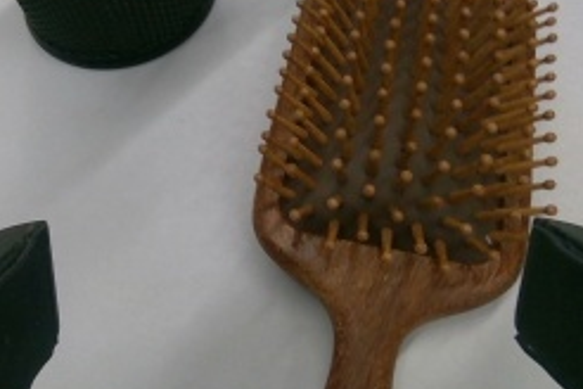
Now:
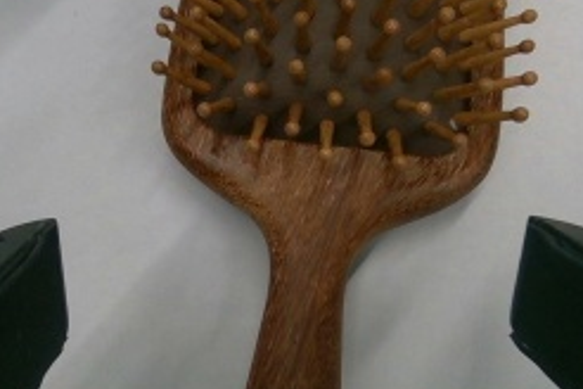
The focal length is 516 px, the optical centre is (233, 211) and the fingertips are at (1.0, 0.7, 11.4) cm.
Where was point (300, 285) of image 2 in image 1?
[359, 360]
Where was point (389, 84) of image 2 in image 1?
[439, 206]
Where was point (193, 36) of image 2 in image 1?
[281, 152]
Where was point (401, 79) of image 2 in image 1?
[448, 202]
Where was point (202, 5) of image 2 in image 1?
[290, 129]
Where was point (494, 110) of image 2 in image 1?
[521, 231]
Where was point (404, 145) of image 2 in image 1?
[448, 254]
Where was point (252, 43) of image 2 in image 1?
[334, 168]
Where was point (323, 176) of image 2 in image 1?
[381, 273]
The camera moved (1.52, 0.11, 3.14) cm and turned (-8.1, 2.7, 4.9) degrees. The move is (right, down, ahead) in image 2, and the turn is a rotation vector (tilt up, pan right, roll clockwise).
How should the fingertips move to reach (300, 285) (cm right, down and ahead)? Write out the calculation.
Match in image 1: (359, 360)
Lens distortion: small
Without the rotation = (359, 360) rotated by (8.1, -2.7, -4.9) degrees = (339, 273)
Parallax in x = 339 - 300 = 39 px
Pixels from centre = 339 - 233 = 106 px
Depth = (focal length * move right - pixels from centre * move ahead) / parallax = (516 * 1.52 - 106 * 3.14) / 39 = (784.32 - 332.84) / 39 = 451.48 / 39 = 11.6 cm
Right of the camera = (x - centre x) * depth / focal length = (300 - 233) * 11.6 / 516 = 1.5 cm
Down from the camera = (y - centre y) * depth / focal length = (285 - 211) * 11.6 / 516 = 1.7 cm
Offset = (right, down, depth) - fingertips = (1.5, 1.7, 11.6) - (1.0, 0.7, 11.4) = (0.5, 1.0, 0.2) cm
If I closed now, would that point be between the fingertips? yes
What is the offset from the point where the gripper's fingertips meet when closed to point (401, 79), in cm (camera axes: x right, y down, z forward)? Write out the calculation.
Match in image 1: (448, 202)
Lens distortion: small
Without the rotation = (448, 202) rotated by (8.1, -2.7, -4.9) degrees = (418, 112)
Parallax in y = 112 - 79 = 33 px
Pixels from centre = 112 - 211 = -99 px
Depth = (focal length * move down - pixels from centre * move ahead) / parallax = (516 * 0.11 - (-99) * 3.14) / 33 = (56.76 - (-310.86)) / 33 = 367.62 / 33 = 11.1 cm
Right of the camera = (x - centre x) * depth / focal length = (401 - 233) * 11.1 / 516 = 3.6 cm
Down from the camera = (y - centre y) * depth / focal length = (79 - 211) * 11.1 / 516 = -2.8 cm
Offset = (right, down, depth) - fingertips = (3.6, -2.8, 11.1) - (1.0, 0.7, 11.4) = (2.6, -3.5, -0.3) cm
If I closed now, would that point be between the fingertips? no
